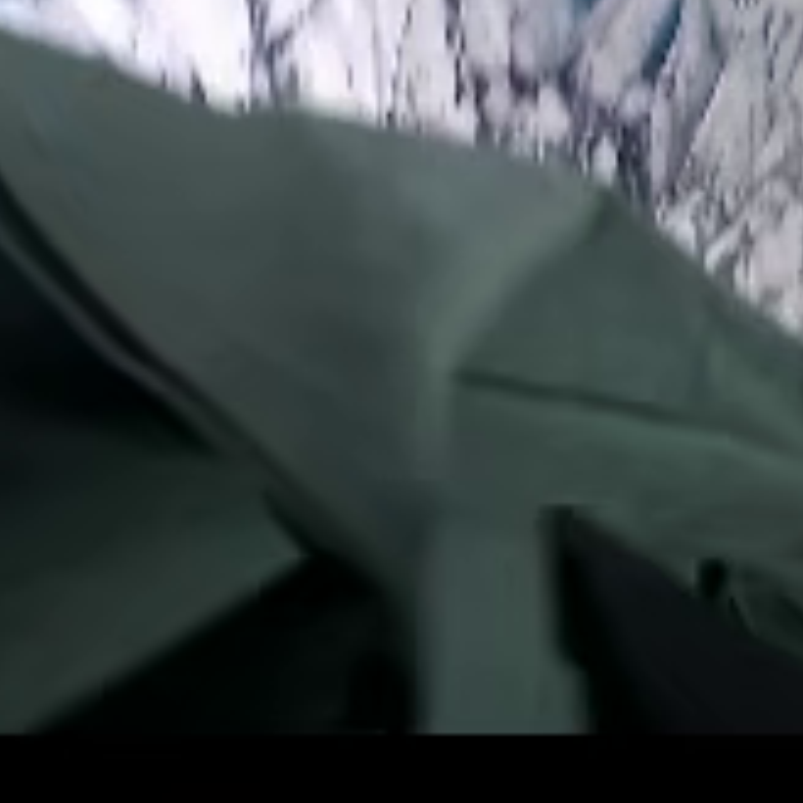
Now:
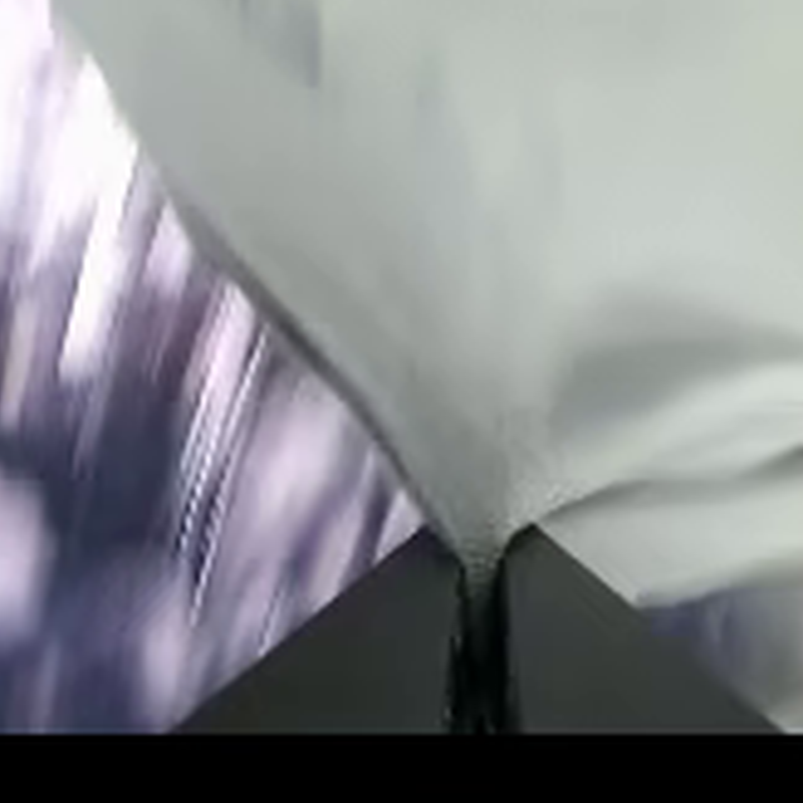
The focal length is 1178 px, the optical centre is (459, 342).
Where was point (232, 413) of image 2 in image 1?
out of view
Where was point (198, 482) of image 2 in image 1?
out of view
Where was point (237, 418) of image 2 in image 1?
out of view
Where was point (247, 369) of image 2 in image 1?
out of view
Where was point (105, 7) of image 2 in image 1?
out of view
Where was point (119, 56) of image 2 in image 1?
out of view
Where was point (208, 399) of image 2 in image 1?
out of view
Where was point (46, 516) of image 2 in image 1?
out of view
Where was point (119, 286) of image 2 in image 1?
out of view
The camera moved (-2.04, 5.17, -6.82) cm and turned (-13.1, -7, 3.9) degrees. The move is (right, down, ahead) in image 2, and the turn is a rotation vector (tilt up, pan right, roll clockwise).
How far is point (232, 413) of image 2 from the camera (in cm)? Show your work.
In image 1: out of view, so can't triangulate
Depth ≈ 36.9 cm
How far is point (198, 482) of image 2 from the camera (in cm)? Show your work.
In image 1: out of view, so can't triangulate
Depth ≈ 36.8 cm
